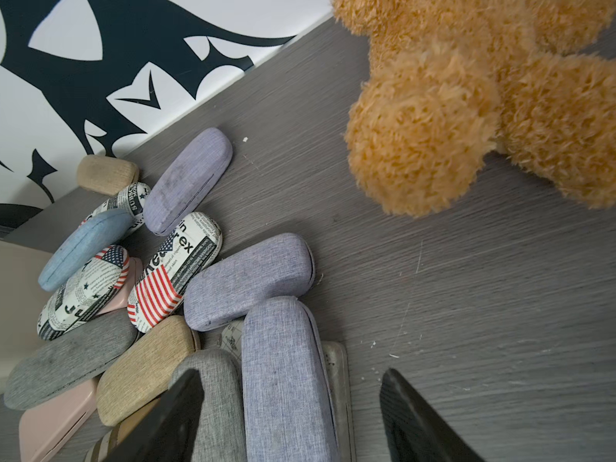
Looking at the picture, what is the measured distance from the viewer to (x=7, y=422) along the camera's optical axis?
42.8 centimetres

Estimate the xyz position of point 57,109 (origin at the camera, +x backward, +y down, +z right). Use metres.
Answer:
(-0.405, -0.187, -0.413)

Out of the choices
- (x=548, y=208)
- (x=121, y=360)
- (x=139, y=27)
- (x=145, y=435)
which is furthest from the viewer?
(x=139, y=27)

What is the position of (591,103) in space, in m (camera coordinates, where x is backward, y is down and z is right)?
(-0.144, -0.062, 0.148)

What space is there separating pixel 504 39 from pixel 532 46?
0.019 metres

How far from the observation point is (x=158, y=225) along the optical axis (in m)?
0.334

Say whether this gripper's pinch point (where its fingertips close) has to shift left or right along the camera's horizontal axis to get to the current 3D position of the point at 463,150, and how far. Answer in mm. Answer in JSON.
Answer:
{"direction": "right", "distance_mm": 68}

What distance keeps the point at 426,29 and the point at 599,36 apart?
0.560 ft

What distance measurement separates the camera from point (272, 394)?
7.18 inches

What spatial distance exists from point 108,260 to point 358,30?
0.361 meters

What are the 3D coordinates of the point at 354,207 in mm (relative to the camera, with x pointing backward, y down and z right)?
(-267, -22, 47)

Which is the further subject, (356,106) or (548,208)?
(548,208)

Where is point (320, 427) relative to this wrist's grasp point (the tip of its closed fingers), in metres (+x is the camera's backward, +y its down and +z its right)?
(-0.077, 0.071, 0.013)

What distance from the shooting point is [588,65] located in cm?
15.2

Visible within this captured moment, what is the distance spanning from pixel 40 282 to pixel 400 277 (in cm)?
46.5

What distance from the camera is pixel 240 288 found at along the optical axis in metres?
0.252

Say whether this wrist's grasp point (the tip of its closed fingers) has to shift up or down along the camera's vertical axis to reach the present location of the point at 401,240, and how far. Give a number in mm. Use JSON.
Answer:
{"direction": "up", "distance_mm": 44}

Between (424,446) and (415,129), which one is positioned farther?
(415,129)

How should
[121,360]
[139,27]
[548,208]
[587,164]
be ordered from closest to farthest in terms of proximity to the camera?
[587,164] → [548,208] → [121,360] → [139,27]

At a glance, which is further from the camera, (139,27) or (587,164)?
(139,27)

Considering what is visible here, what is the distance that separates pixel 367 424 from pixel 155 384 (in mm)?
218

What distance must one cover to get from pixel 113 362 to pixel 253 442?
9.27 inches

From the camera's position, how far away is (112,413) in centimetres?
28.1

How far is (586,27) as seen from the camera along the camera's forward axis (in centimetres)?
20.7

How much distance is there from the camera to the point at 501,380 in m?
0.191

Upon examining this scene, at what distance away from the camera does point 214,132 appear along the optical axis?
33.6 centimetres

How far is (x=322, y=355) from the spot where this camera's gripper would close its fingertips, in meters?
0.113
